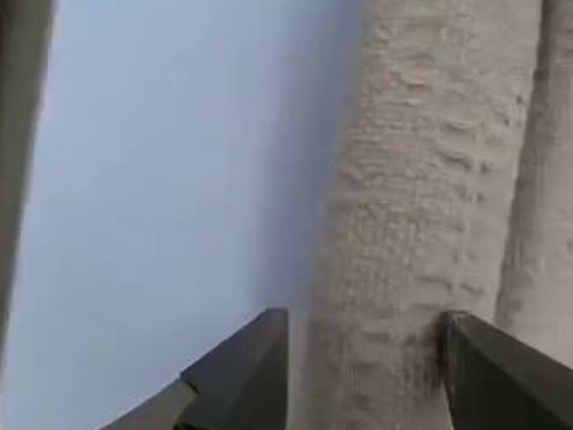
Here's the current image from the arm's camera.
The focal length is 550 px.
Q1. So how far away from us is the spot at x=423, y=287 in this picture?
A1. about 11.1 centimetres

Q2. Say the depth of the spot at x=236, y=297.
A2. about 15.5 centimetres

Q3. What is the distance between the camera and the spot at x=138, y=207?
A3. about 15.7 centimetres

